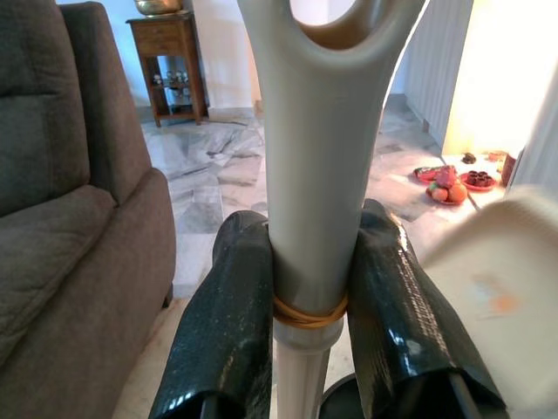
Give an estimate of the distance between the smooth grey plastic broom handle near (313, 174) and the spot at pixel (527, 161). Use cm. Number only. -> 135.7
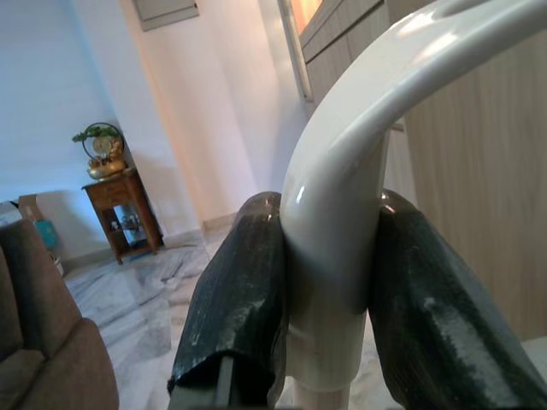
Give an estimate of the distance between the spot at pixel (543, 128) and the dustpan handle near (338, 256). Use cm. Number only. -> 108.4
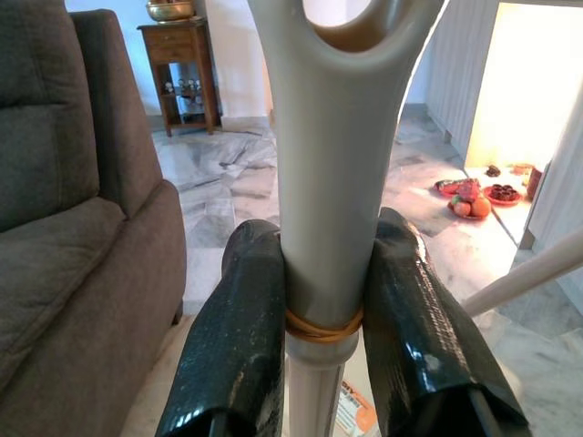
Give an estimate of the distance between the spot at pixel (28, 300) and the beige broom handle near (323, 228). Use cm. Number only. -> 57.6
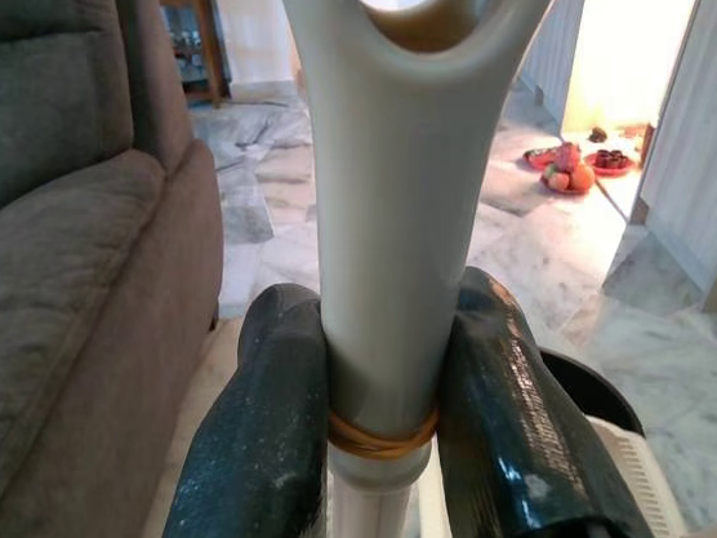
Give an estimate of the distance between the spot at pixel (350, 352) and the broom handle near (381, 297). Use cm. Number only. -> 1.2
